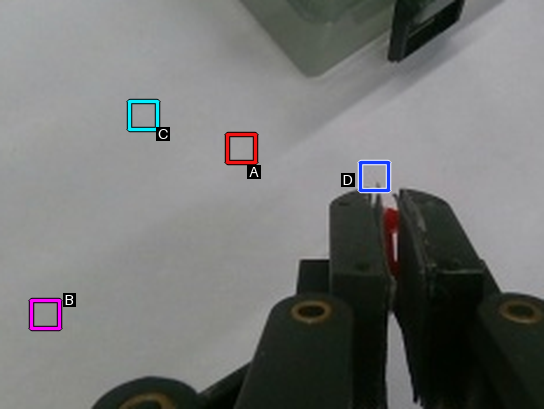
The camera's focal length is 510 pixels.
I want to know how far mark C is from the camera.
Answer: 155 mm
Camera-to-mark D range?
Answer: 150 mm
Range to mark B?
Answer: 139 mm
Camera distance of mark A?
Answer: 152 mm
